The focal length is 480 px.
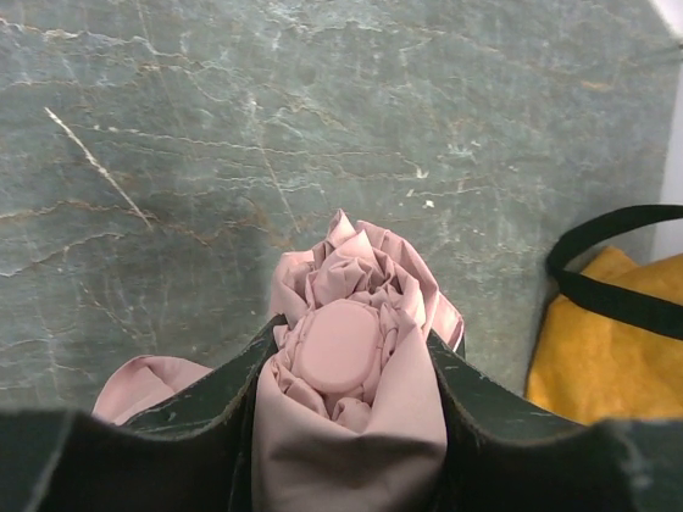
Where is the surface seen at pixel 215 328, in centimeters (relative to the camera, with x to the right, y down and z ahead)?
(-7.1, 4.1, 27.0)

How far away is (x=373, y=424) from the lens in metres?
0.082

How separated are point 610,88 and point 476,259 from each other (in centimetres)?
31.9

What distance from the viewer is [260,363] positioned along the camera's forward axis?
10.5 centimetres

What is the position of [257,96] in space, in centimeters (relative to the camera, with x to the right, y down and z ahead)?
(-4.8, -9.1, 27.6)

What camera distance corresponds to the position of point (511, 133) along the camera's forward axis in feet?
1.429

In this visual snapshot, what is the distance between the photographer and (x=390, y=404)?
0.085 metres

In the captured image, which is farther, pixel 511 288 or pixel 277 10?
pixel 511 288

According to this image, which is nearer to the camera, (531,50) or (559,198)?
(531,50)

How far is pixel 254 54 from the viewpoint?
273 millimetres

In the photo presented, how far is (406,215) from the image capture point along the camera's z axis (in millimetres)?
359

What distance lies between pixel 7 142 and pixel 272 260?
0.140 meters

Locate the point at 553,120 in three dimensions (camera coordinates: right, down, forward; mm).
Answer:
(215, -138, 481)

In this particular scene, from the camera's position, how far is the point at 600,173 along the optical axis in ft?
1.829

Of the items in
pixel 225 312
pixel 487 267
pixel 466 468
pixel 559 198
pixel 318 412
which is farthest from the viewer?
pixel 559 198

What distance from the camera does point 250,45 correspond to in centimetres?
27.1

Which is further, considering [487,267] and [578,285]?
[578,285]

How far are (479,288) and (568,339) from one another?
0.119 meters

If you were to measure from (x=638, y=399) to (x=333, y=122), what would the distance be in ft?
1.208

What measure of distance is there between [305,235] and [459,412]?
0.764 feet

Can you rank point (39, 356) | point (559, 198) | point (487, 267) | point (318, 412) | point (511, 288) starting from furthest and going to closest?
point (559, 198) → point (511, 288) → point (487, 267) → point (39, 356) → point (318, 412)

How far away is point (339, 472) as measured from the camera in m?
0.082

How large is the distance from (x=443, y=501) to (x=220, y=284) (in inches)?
8.09
